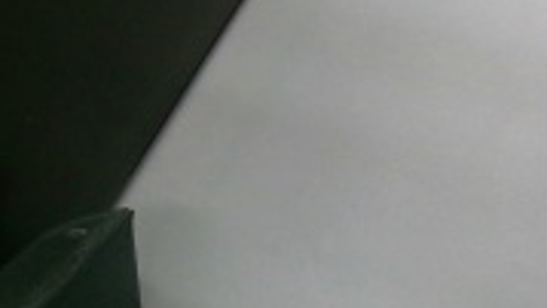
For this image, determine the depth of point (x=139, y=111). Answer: 15.3 cm
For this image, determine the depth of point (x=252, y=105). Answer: 16.8 cm
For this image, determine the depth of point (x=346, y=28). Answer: 17.7 cm
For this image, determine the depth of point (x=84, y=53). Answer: 13.3 cm
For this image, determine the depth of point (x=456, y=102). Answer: 15.9 cm
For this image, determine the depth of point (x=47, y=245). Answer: 8.9 cm
